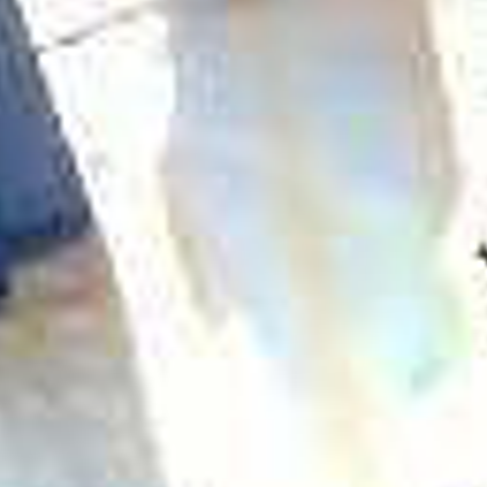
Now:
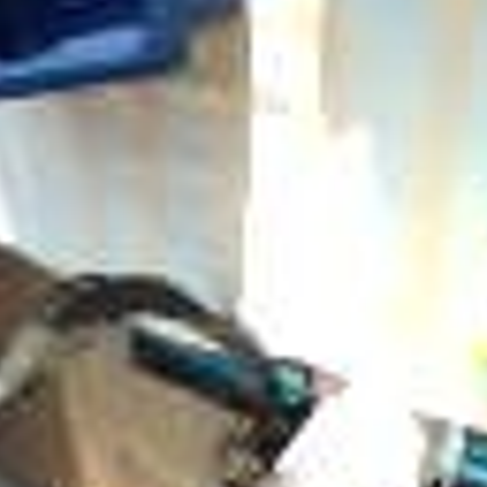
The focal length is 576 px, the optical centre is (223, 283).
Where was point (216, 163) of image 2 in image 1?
[113, 386]
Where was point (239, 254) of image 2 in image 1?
[162, 476]
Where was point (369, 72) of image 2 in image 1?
[227, 254]
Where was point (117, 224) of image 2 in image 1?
[42, 464]
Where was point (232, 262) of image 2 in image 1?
[158, 485]
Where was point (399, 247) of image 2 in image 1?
[316, 433]
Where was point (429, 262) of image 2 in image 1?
[354, 441]
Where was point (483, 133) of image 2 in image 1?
[360, 286]
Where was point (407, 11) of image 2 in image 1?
[244, 182]
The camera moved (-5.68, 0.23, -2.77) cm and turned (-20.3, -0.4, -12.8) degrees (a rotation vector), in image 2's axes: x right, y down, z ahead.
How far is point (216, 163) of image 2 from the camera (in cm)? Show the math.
Match in image 1: (113, 386)
Lens distortion: small
Corrected for the turn = (113, 386) rotated by (20.3, 0.4, 12.8) degrees = (119, 155)
Parallax in x = 119 - 216 = -97 px
Pixels from centre = 119 - 223 = -104 px
Depth = (focal length × move right - pixels from centre × move ahead) / parallax = (576 × (-5.68) - (-104) × (-2.77)) / (-97) = (-3271.68 - 288.08) / (-97) = -3559.76 / (-97) = 36.7 cm
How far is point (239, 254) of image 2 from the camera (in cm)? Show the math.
Match in image 1: (162, 476)
Lens distortion: too large to triangulate
Depth ≈ 38.7 cm
